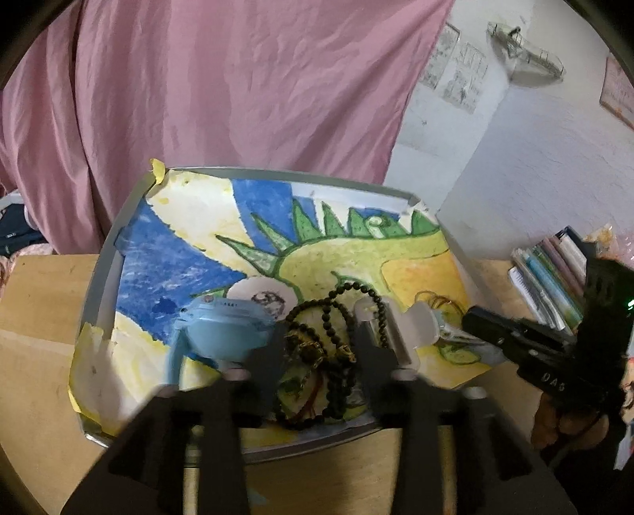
Along the viewing direction, how far away is the spot at <484, 157>?

It's roughly 799 millimetres from the lens.

Depth comparison between the spot at <253, 392> and the spot at <295, 432>: which is farther?

The farther one is the spot at <295, 432>.

Does the spot at <211, 345> appear closer to the camera than the spot at <332, 164> in this picture? Answer yes or no.

yes

